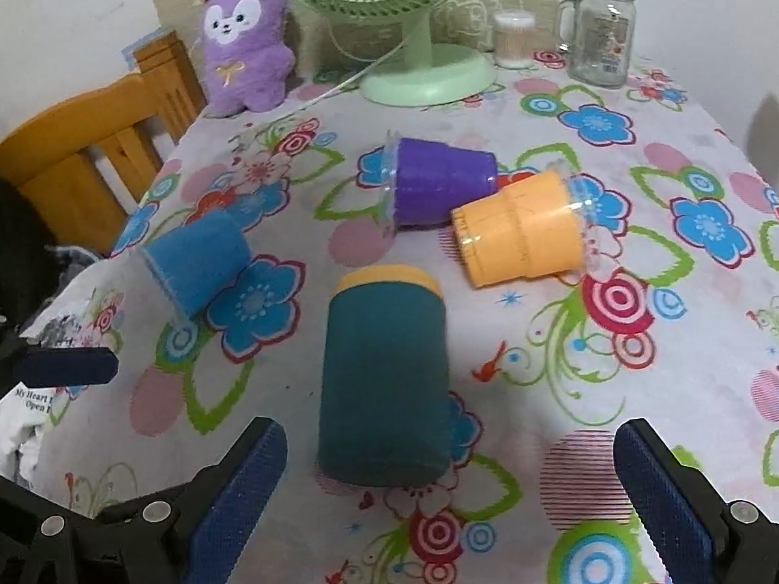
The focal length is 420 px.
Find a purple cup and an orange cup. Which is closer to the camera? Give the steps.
Purple cup: at (443, 181), depth ≈ 27.6 cm
Orange cup: at (521, 232), depth ≈ 24.1 cm
Comparison: 24.1 < 27.6
Closer: orange cup
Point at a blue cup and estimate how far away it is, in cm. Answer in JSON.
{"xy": [200, 259], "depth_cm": 25.9}
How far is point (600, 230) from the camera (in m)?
0.309
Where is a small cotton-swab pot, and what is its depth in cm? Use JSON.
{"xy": [512, 39], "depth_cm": 46.5}
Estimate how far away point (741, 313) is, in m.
0.254
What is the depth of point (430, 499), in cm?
20.5
